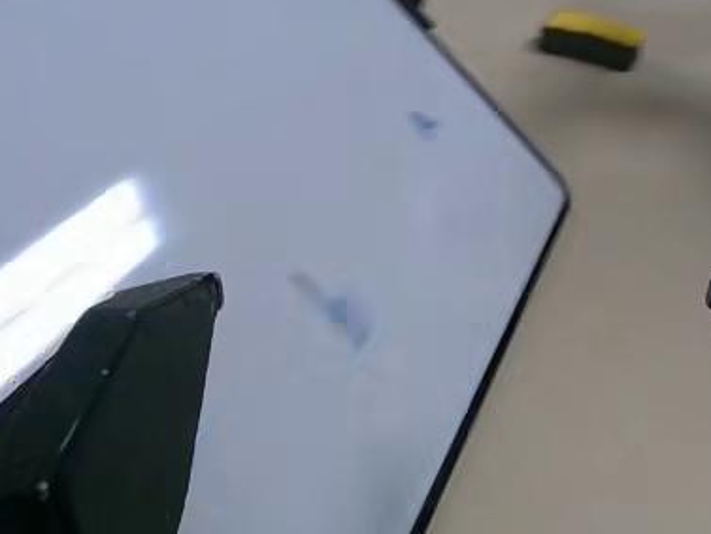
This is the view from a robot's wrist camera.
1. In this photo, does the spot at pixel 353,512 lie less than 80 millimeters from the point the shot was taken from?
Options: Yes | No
No
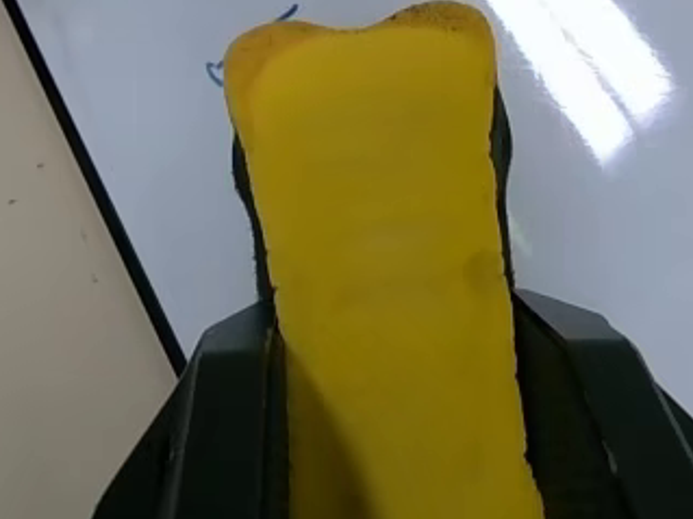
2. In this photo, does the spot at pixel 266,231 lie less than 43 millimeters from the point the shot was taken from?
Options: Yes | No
No
